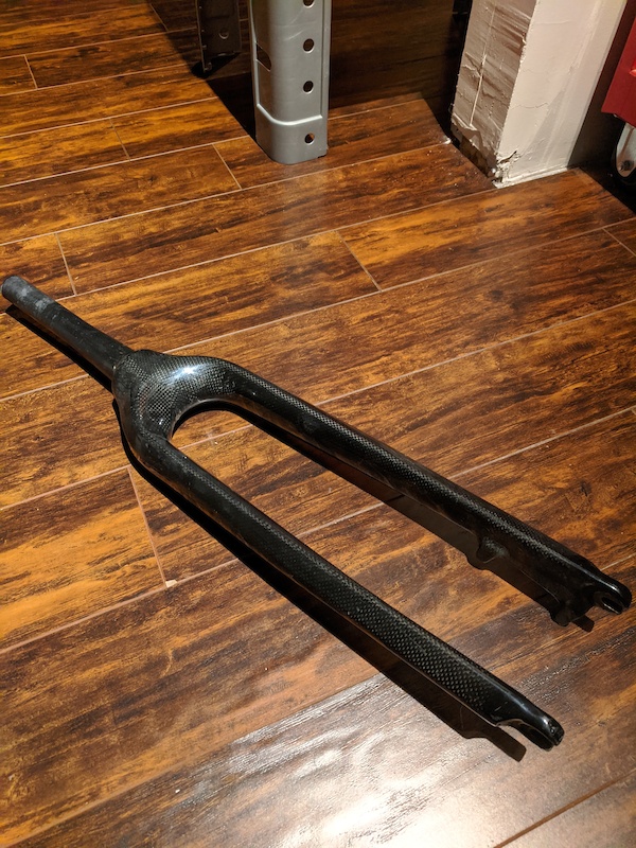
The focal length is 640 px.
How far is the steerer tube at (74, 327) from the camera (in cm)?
66.7
